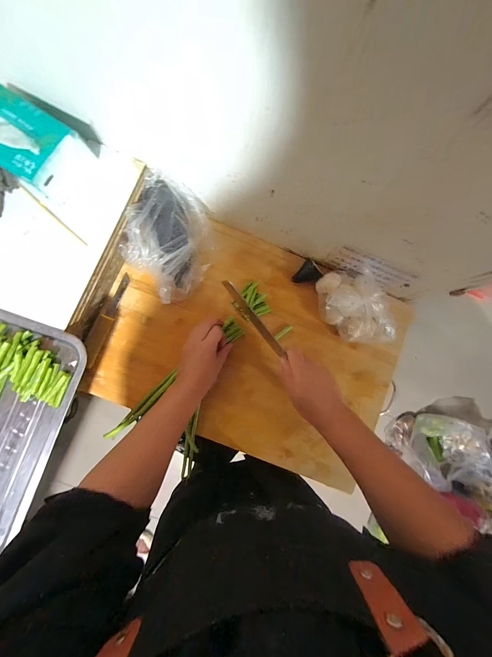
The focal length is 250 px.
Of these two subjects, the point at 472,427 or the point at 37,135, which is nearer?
the point at 37,135

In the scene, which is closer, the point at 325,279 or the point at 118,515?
the point at 118,515

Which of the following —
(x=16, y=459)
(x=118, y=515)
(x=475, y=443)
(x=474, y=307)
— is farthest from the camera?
(x=474, y=307)

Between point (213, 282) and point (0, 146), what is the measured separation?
327 millimetres

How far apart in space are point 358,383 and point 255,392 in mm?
203

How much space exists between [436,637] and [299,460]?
1.059 feet

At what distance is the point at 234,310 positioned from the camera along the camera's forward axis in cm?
49.1

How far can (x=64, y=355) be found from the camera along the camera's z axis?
1.266 feet

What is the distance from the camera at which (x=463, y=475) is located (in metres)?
1.099

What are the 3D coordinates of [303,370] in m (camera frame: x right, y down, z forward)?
(0.084, 0.061, 0.369)

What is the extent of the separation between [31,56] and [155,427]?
53.7 centimetres

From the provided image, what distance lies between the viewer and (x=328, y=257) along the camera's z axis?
1.554 feet

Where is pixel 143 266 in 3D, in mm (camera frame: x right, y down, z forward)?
(-171, -103, 425)

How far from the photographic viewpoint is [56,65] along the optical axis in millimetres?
366

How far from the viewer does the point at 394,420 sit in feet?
3.911

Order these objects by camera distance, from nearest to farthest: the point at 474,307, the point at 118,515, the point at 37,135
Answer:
the point at 118,515 → the point at 37,135 → the point at 474,307

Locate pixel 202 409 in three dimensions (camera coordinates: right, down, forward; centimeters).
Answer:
(-8.0, 15.0, 47.1)

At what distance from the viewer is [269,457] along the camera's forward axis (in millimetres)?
470

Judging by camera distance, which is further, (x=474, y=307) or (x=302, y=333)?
(x=474, y=307)

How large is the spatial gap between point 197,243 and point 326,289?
25.1cm

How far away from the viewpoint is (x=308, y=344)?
1.688 feet

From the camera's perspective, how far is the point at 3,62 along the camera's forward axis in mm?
344

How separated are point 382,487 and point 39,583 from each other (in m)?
0.334
